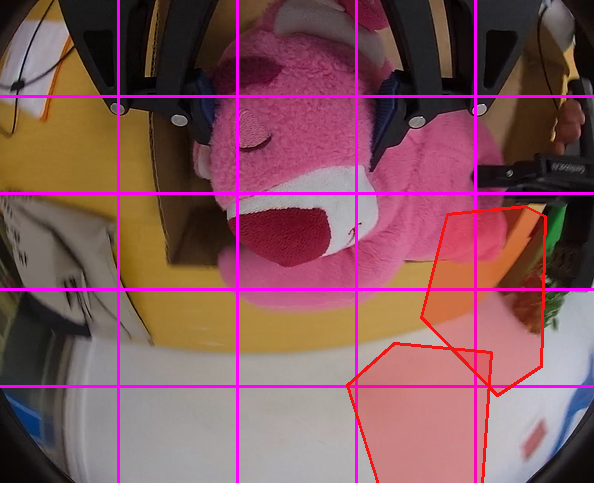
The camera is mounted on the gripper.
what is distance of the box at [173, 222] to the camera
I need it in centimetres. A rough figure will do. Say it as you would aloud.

Eighteen centimetres

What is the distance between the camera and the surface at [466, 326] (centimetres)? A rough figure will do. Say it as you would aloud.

Sixty-seven centimetres

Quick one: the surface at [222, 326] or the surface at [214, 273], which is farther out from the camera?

The surface at [222, 326]

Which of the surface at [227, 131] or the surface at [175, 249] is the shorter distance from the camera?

The surface at [227, 131]

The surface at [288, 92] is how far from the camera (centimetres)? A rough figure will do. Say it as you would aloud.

Eight centimetres

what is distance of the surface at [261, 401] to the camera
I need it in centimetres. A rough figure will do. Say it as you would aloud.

Forty-one centimetres

